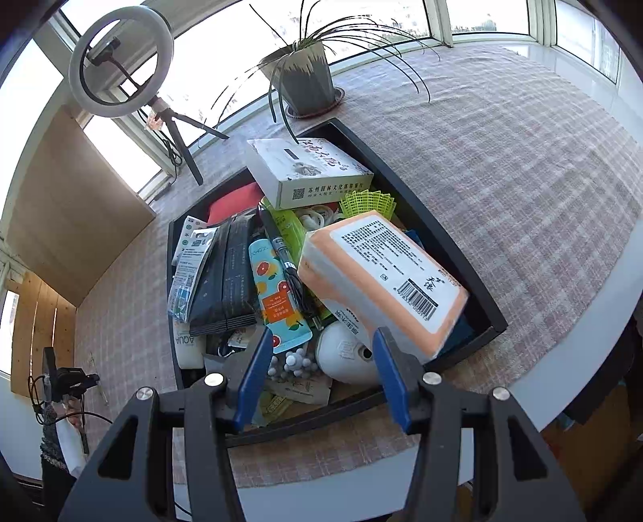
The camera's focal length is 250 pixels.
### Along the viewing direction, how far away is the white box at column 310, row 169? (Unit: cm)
24.0

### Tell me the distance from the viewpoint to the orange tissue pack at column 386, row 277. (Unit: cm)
14.9

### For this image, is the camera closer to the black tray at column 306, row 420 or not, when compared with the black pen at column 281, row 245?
Yes

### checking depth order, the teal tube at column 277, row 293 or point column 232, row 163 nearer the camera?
teal tube at column 277, row 293

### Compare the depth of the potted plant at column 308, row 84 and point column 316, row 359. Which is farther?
potted plant at column 308, row 84

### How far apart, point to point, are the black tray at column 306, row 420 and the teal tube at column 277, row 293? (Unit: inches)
4.3

